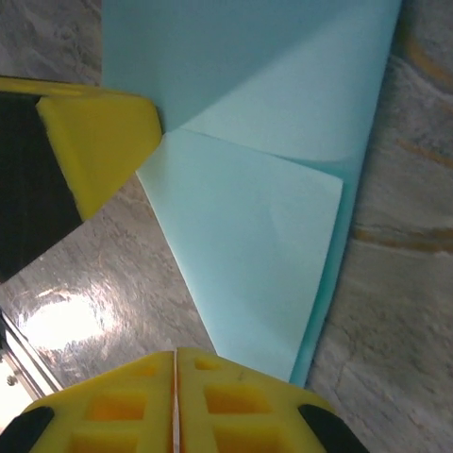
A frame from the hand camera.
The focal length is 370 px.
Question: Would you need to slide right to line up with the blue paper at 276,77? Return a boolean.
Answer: True

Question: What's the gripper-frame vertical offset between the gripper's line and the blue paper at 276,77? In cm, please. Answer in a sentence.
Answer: Offset is 6.7 centimeters up.

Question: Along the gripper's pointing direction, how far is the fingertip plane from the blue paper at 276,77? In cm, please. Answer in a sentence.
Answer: It's 2.7 centimeters.

